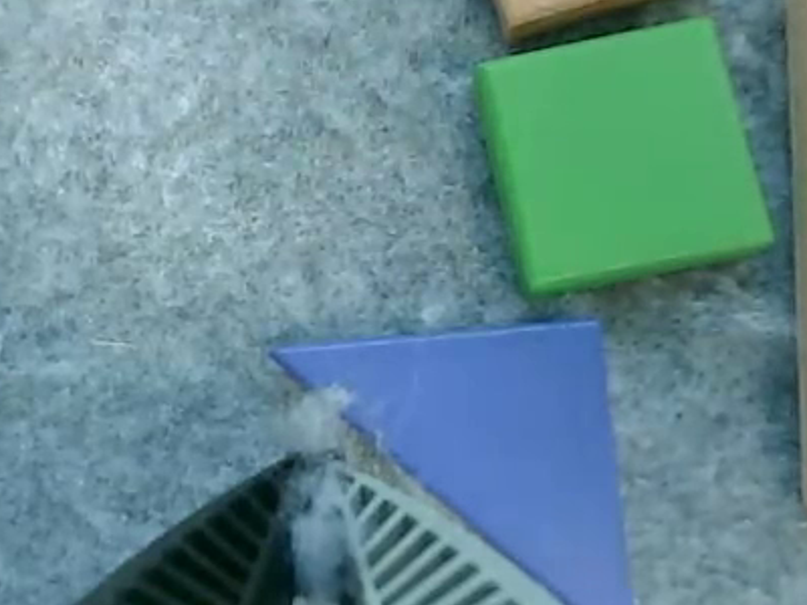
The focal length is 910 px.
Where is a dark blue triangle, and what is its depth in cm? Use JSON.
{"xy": [493, 416], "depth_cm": 12.7}
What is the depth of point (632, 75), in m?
0.131
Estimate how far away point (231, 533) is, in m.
0.110
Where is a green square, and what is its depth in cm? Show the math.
Location: (624, 170)
Edge pixels: (498, 183), (743, 132)
Size in pixels = sqrt((743 - 498)**2 + (183 - 132)**2) = 250 px
Real size ~ 3.5 cm
Distance = focal length * real size / size in pixels = 910 * 3.5 / 250 = 12.7 cm
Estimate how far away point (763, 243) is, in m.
0.128
